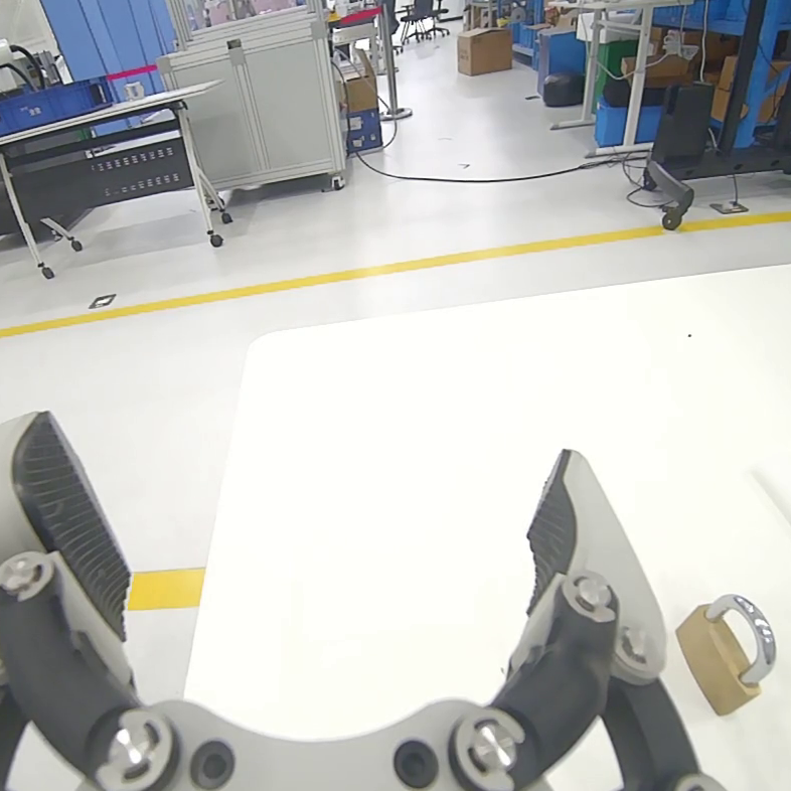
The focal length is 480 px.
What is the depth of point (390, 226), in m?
2.38
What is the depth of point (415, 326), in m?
0.50
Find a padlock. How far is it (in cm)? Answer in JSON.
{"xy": [729, 653], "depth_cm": 21.8}
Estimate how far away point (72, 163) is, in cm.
240.3
